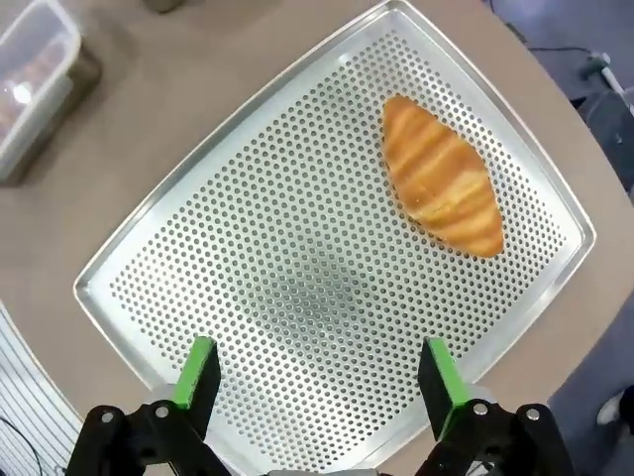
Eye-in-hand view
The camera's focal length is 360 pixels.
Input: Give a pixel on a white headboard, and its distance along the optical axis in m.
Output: Not in the image.
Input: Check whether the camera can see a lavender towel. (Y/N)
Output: N.
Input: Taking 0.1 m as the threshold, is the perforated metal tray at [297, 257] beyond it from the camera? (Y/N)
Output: Y.
